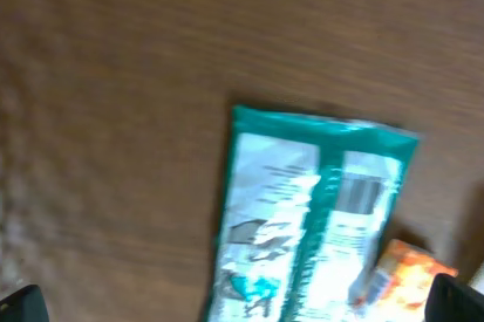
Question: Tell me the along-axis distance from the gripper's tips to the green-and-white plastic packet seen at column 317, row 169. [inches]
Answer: 7.2 in

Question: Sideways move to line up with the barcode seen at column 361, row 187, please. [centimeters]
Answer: 10.0 cm to the right

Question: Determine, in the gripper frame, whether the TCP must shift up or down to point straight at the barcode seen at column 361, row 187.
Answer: down

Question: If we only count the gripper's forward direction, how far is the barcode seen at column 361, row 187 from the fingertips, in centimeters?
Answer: 18.2 cm

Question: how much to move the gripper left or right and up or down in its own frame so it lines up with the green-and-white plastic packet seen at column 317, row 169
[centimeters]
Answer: 6.5 cm to the right / 5.0 cm down

